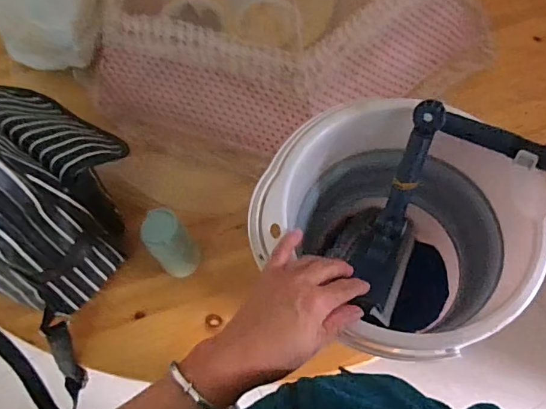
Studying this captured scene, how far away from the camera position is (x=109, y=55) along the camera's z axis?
2.425ft

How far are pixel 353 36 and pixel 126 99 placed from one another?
37.3 cm

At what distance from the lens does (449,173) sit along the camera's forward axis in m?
0.57

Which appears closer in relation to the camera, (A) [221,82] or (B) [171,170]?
(A) [221,82]

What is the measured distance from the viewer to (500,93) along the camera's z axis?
0.83m

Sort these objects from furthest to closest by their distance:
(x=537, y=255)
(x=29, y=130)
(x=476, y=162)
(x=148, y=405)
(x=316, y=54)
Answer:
(x=316, y=54)
(x=29, y=130)
(x=476, y=162)
(x=537, y=255)
(x=148, y=405)

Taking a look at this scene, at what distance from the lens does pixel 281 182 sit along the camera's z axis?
18.89 inches

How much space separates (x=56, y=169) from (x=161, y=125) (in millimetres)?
261

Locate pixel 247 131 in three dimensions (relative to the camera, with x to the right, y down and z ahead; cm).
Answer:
(-4.0, -11.5, 74.0)

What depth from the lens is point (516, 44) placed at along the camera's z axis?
830 mm

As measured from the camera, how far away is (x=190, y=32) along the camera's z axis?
0.69m

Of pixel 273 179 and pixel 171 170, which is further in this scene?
pixel 171 170

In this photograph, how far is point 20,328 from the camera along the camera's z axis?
71.1 cm

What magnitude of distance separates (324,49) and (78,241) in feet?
1.38

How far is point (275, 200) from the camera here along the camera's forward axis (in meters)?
0.47

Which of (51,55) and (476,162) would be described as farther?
(51,55)

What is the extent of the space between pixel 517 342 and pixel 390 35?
36.15 inches

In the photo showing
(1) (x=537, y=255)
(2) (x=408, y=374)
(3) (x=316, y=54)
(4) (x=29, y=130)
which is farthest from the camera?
(2) (x=408, y=374)

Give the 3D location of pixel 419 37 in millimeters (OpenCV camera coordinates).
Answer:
(241, -275, 755)

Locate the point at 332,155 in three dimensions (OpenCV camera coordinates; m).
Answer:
(0.070, -0.057, 0.542)

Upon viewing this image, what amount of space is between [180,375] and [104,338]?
38.5cm

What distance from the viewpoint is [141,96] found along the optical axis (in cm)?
76.3

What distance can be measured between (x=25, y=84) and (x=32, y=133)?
300 millimetres
